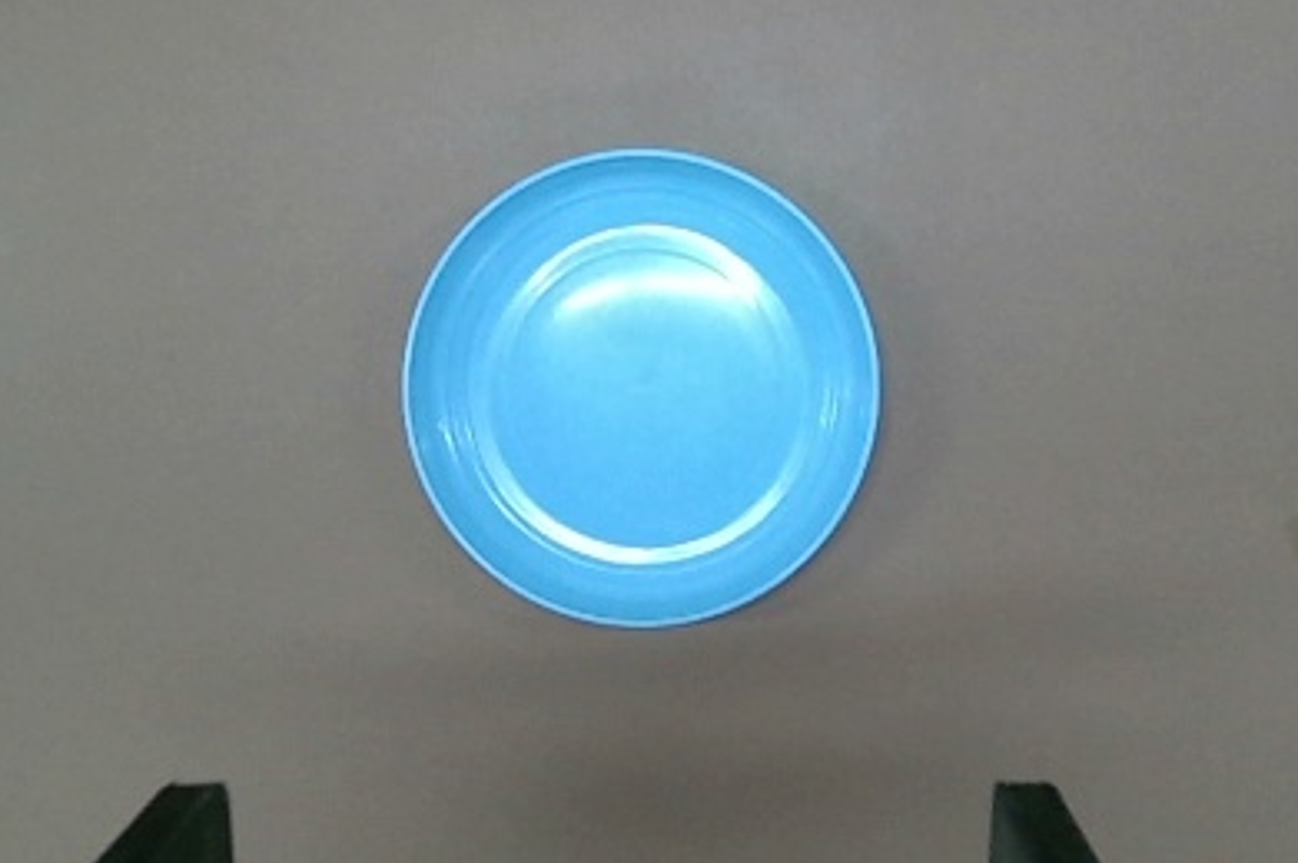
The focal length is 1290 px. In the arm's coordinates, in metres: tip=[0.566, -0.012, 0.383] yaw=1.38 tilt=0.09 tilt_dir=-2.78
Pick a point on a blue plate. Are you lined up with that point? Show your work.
Blue plate: pixel (639, 343)
Going straight down, the gripper lands at: (716, 456)
Error right in the image ≈ -0.033 m
Error up in the image ≈ 0.048 m
Image right, in the arm's axes = (cos(yaw), sin(yaw)) = (cos(1.38), sin(1.38)) = (0.190, 0.982)
Image up, in the arm's axes = (-sin(yaw), cos(yaw)) = (-0.982, 0.190)
Move = error right * image right + error up * image up = -0.033 * (0.190, 0.982) + 0.048 * (-0.982, 0.190) = (-0.053, -0.023) m
Target = tip + move = (0.566, -0.012) + (-0.053, -0.023) = (0.513, -0.035) m
Length of the move = sqrt((-0.053)^2 + (-0.023)^2) = 0.058 m
Lined up (within 0.02 m)? 0.058 >= 0.02, so no
